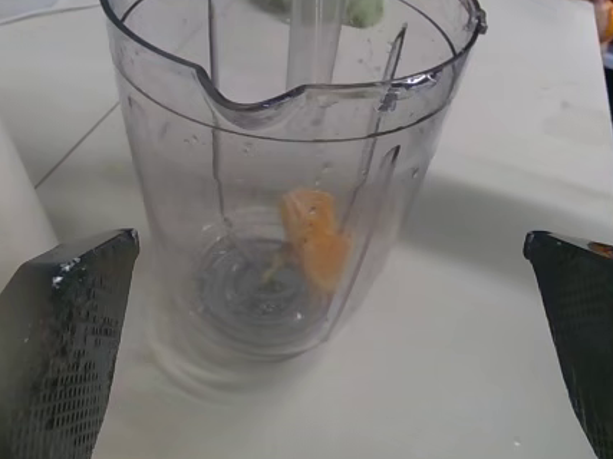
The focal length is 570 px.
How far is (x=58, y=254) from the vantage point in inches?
2.99

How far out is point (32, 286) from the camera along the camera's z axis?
0.067 metres

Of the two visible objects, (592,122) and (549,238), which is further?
(592,122)

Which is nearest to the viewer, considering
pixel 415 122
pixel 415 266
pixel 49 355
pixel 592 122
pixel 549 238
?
pixel 49 355

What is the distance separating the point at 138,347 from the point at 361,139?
0.179m

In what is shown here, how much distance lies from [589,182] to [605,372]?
380 mm

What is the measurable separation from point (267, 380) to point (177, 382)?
1.74 inches

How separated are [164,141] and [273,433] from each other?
0.154 metres

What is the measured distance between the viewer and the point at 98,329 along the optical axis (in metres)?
0.078

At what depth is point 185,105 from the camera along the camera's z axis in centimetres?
15.7

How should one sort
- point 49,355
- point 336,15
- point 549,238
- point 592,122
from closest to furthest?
point 49,355 < point 549,238 < point 336,15 < point 592,122

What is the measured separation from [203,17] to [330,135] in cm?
10.7

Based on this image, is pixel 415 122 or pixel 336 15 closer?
pixel 415 122

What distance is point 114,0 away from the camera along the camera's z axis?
17.8 centimetres

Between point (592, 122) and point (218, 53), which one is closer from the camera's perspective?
point (218, 53)

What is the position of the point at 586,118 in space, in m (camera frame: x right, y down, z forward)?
(0.236, -0.095, 0.481)

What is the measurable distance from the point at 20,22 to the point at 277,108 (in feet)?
1.473

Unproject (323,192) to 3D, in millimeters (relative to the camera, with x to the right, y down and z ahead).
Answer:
(5, -12, 186)

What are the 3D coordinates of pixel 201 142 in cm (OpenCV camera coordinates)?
(-3.1, -2.6, 16.6)

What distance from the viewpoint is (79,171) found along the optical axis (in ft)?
1.190

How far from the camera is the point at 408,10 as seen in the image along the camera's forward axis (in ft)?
0.702

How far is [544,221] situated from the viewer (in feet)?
1.248

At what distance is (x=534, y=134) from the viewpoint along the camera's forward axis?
454 mm
